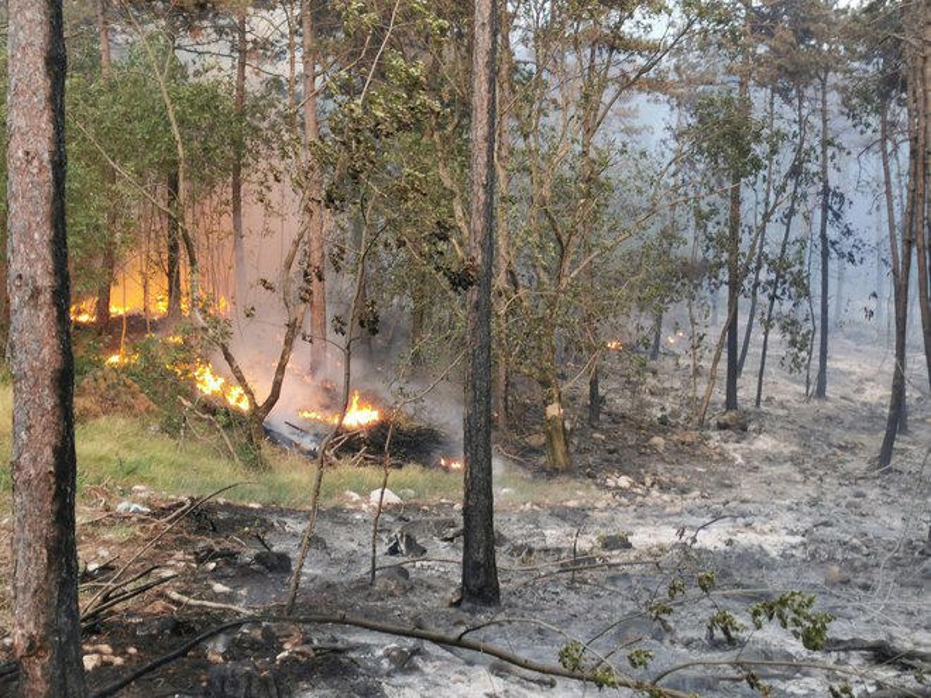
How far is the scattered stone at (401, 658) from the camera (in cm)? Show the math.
Opposite edges: (381, 652), (420, 652)
True size ≈ 32.2 cm
Apparent size = 420 - 381 = 39 px
Focal length ≈ 860 px
Depth = focal length * true size / apparent size = 860 * 32.2 / 39 = 710.1 cm
